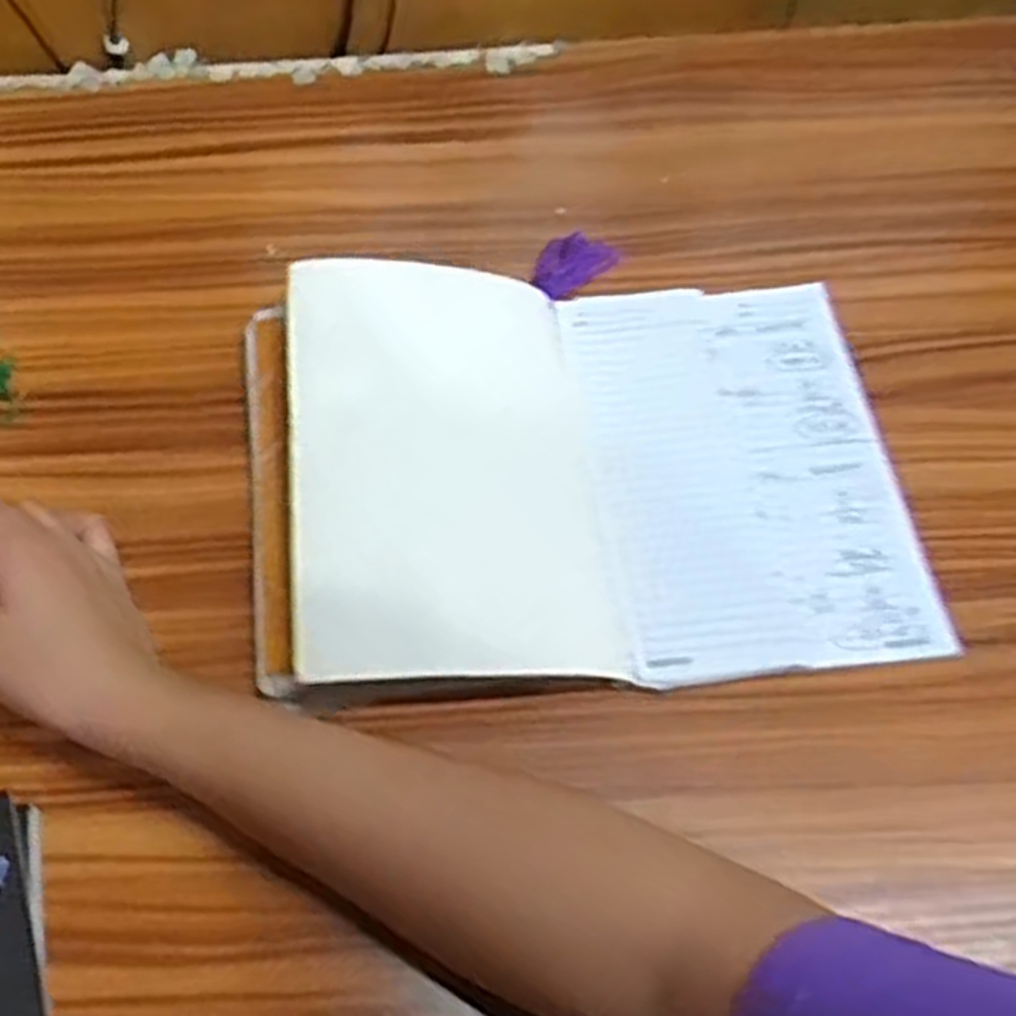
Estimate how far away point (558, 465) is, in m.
0.469
